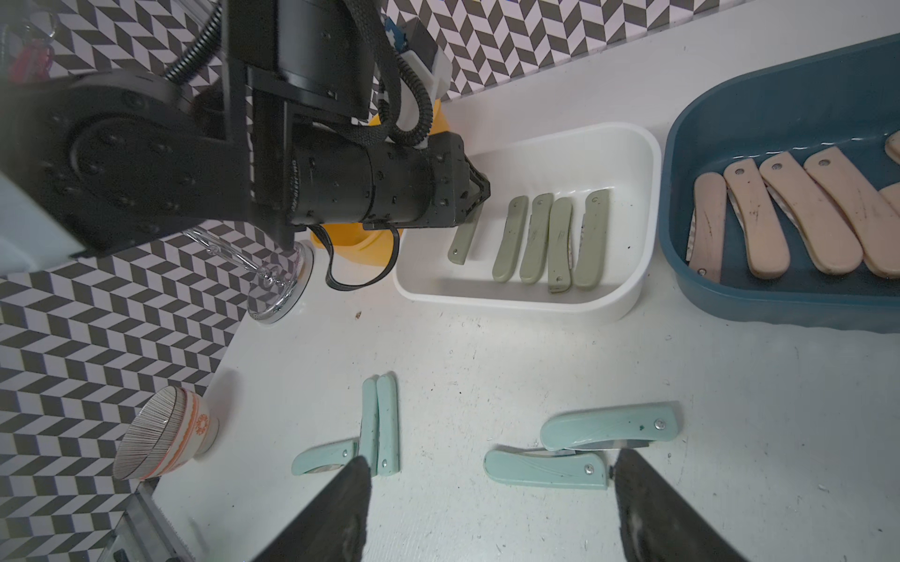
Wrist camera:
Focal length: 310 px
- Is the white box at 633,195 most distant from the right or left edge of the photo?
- left
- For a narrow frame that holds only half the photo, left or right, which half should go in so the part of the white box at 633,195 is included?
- right
